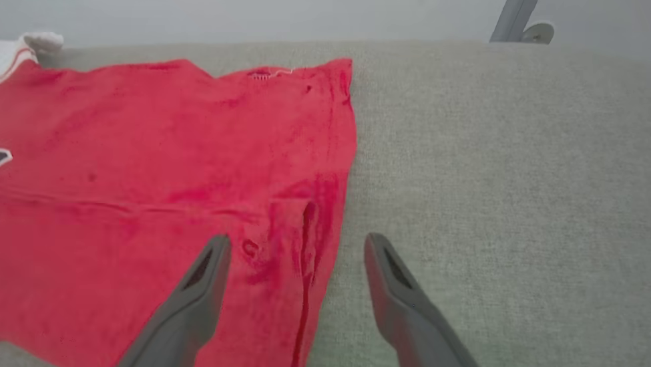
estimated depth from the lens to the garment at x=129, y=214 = 17.3 centimeters
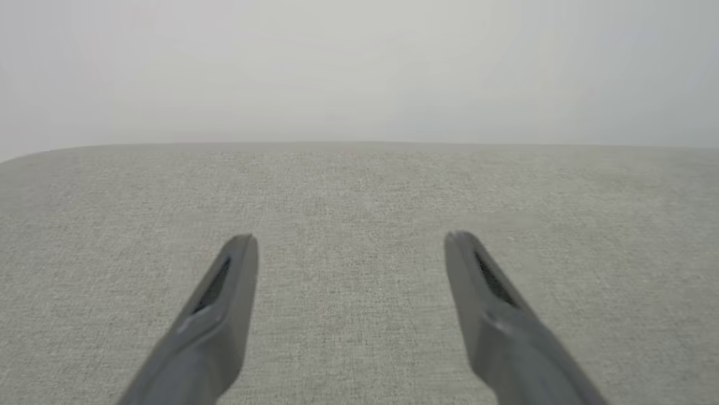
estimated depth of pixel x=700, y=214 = 34.4 centimeters
